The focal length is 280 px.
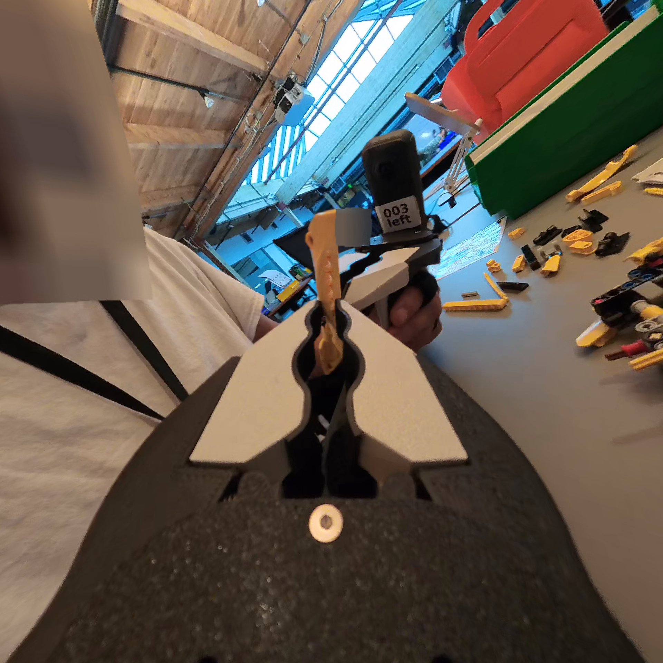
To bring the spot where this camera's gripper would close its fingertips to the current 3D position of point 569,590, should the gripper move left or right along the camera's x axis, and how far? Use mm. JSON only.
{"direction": "right", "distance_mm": 39}

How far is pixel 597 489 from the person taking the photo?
0.125 m

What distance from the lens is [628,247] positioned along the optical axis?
21.9cm

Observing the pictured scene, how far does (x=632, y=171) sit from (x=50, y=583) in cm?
59.4

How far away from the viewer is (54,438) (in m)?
0.194

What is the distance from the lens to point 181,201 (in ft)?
15.437

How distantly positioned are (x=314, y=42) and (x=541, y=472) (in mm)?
5681

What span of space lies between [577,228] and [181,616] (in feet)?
1.265

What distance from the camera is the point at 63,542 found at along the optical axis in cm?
17.6

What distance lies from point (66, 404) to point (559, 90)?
0.764 metres

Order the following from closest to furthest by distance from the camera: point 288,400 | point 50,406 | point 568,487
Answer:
point 288,400 → point 568,487 → point 50,406

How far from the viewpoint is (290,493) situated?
0.769 ft

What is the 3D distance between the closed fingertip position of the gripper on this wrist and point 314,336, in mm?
32

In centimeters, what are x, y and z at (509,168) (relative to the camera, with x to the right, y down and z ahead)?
(24.0, -22.0, 37.5)

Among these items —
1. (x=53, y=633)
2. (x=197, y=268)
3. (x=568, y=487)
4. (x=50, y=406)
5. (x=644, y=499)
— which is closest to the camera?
(x=53, y=633)

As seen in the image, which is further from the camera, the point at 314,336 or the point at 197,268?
the point at 197,268

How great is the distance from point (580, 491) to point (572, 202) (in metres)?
0.352

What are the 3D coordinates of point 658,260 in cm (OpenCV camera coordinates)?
(18.6, -4.0, 15.9)

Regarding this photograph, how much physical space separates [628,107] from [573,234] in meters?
0.195

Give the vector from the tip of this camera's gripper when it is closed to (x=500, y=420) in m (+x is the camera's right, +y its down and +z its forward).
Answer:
(0.113, 0.074, 0.032)

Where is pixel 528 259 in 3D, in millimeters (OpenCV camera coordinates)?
(207, -75, 292)

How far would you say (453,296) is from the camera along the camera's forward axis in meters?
0.367

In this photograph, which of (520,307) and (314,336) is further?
(520,307)

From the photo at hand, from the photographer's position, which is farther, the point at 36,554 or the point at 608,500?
the point at 36,554

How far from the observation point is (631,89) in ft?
1.005

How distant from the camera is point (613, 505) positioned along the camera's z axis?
0.386 feet

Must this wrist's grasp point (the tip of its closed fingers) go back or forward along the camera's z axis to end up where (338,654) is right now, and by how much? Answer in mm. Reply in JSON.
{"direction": "back", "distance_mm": 115}
